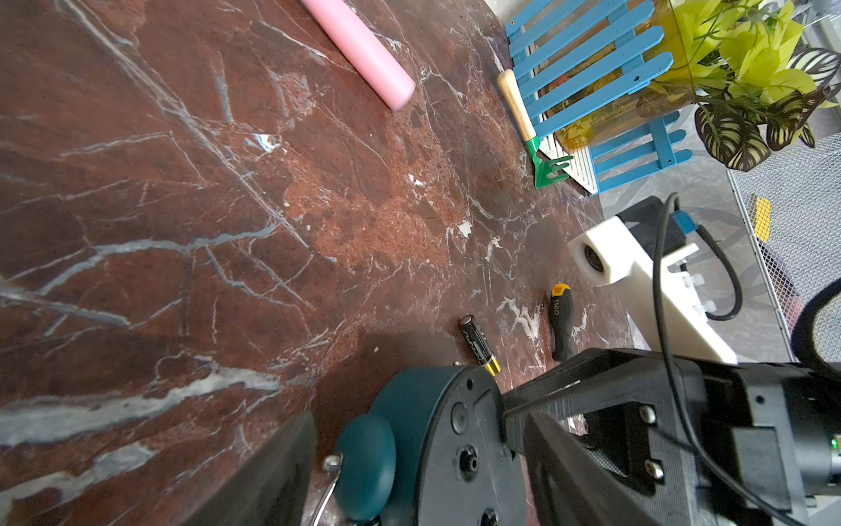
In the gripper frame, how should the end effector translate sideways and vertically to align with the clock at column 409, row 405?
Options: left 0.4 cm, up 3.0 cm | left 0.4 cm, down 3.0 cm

left 0.4 cm, down 3.0 cm

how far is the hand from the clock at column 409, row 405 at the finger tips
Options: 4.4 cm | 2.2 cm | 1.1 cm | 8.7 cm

4.4 cm

